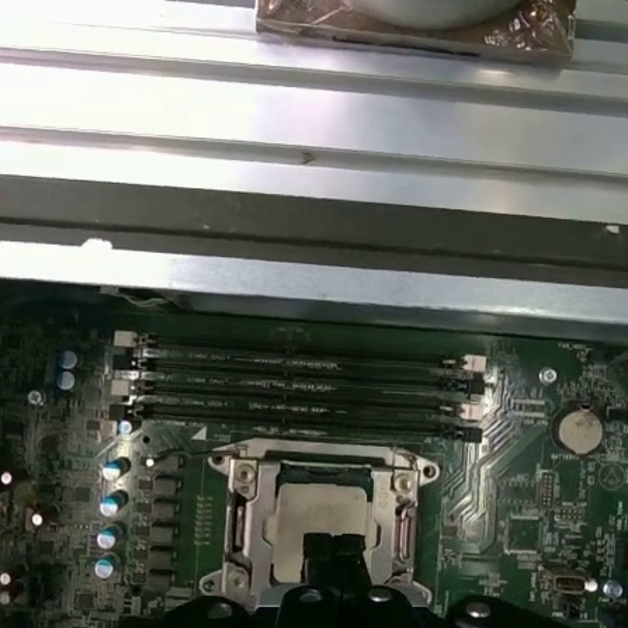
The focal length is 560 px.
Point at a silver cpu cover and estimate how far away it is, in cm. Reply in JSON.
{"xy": [291, 488], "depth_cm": 23.9}
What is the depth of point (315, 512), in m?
0.239
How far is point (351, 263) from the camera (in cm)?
10.1
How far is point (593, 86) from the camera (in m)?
0.283
